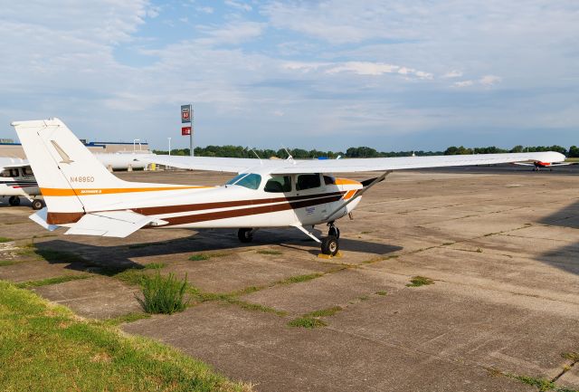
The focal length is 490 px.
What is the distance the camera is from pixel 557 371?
18.8 feet

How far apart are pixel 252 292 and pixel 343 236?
6.82m

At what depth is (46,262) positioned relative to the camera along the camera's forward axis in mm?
11664

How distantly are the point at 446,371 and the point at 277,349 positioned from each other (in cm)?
211

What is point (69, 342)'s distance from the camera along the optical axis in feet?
20.4

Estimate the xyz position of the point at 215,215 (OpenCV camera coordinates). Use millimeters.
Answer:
(-1715, 463, 11320)

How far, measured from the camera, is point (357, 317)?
769 centimetres

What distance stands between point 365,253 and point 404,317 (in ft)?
16.5

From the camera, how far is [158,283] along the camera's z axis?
8.05 m

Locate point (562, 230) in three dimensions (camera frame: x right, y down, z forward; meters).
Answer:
(9.20, 1.16, 16.41)

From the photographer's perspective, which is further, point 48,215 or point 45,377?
point 48,215

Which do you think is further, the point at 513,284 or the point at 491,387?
the point at 513,284

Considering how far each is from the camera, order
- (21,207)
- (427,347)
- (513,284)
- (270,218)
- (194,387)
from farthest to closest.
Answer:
1. (21,207)
2. (270,218)
3. (513,284)
4. (427,347)
5. (194,387)

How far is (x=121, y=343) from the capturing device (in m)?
6.20

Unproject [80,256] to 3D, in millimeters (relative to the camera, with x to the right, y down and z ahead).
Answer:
(-5363, 1552, 12461)

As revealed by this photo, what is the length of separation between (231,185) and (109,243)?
4.77m

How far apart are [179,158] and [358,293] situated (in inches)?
390

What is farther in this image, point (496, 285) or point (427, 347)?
point (496, 285)

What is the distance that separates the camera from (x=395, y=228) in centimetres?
1714

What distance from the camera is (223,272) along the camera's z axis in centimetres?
1069

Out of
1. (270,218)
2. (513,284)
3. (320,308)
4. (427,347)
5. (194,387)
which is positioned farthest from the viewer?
(270,218)

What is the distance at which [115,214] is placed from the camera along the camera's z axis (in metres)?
10.0

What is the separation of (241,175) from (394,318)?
619cm
